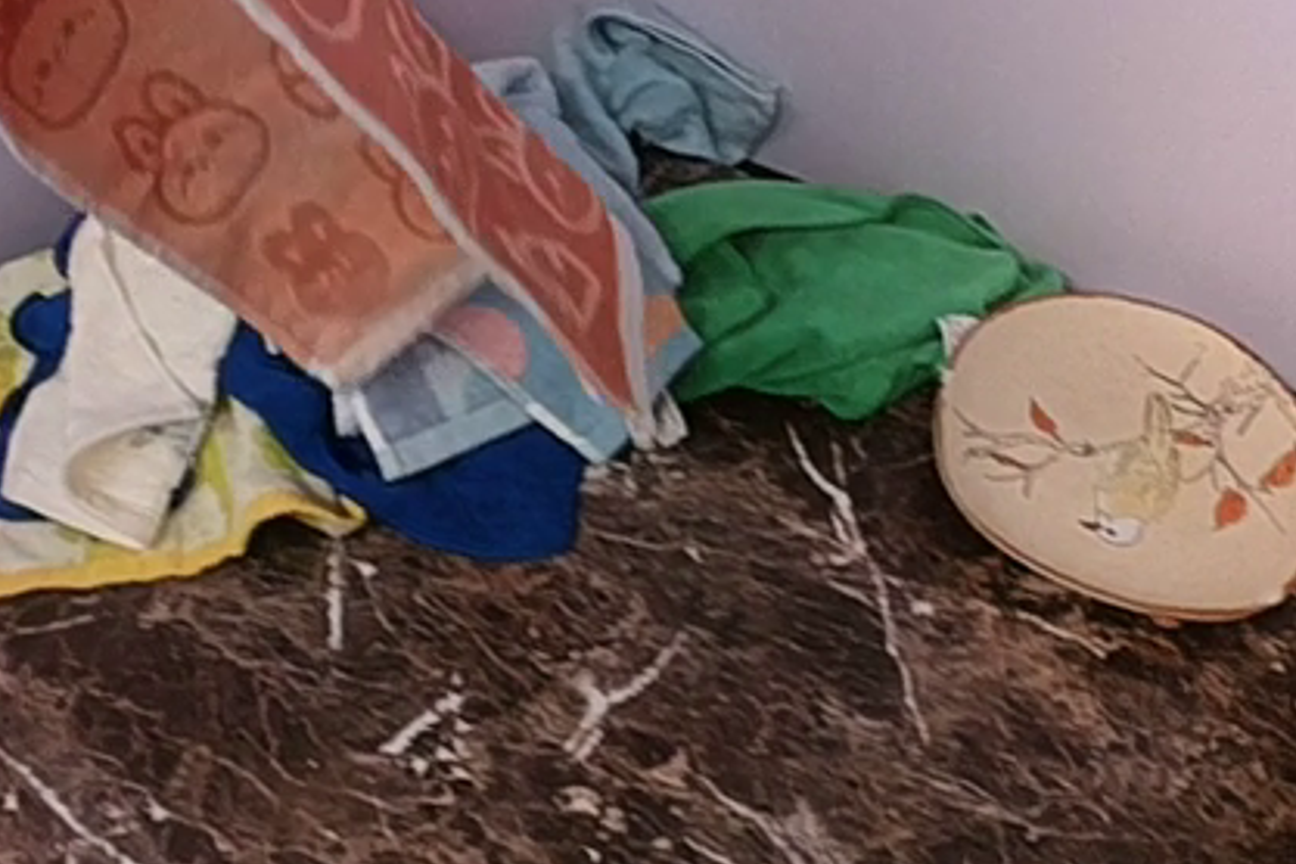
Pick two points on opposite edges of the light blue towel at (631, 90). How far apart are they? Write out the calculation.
Physical size ~ 14.3 cm
Edge pixels: (556, 43), (743, 160)
Size in pixels = sqrt((743 - 556)**2 + (160 - 43)**2) = 221 px
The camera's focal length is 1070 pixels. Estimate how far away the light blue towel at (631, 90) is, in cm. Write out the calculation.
Distance = focal length * physical size / size in pixels = 1070 * 14.3 / 221 = 69.2 cm
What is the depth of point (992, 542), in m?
0.429
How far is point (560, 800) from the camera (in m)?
0.374
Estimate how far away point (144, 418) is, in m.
0.450
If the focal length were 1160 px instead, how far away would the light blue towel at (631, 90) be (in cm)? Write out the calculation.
Distance = focal length * physical size / size in pixels = 1160 * 14.3 / 221 = 75.1 cm
